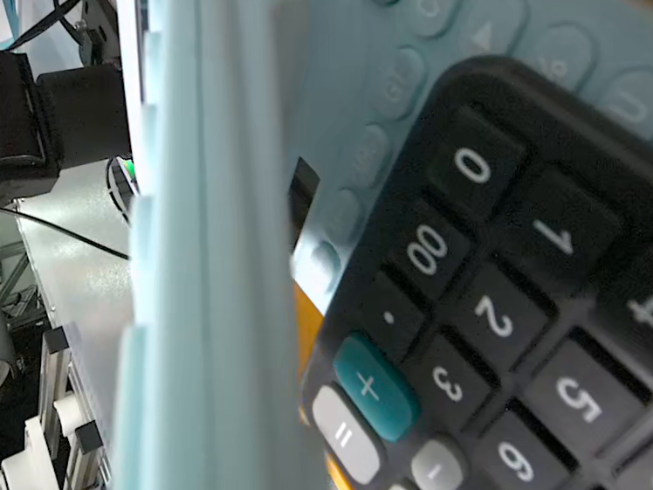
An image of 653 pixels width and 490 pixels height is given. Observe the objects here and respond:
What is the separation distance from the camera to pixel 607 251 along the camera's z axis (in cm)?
10.4

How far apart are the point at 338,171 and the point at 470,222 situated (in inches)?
2.10

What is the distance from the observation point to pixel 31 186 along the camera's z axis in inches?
13.24

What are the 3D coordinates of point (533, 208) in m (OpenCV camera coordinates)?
(0.034, -0.007, 0.110)

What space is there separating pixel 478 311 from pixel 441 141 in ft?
0.103

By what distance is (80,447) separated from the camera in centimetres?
72.0

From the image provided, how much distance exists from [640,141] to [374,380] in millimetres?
80

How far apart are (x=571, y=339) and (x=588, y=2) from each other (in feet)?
0.177

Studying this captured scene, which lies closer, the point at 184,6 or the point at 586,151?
the point at 184,6

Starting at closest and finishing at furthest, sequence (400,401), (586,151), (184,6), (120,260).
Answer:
(184,6), (586,151), (400,401), (120,260)

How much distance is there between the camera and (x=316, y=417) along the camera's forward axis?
0.179m

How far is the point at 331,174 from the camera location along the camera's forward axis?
16.9 cm

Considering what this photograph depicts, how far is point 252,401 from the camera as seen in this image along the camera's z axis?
2.07 inches

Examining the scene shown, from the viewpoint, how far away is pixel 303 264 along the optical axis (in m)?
0.195

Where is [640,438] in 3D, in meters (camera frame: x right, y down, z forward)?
(0.048, 0.027, 0.113)

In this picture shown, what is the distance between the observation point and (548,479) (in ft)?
0.418

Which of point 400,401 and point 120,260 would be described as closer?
point 400,401

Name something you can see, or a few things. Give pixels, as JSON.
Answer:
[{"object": "topmost light blue calculator", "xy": [205, 249]}]
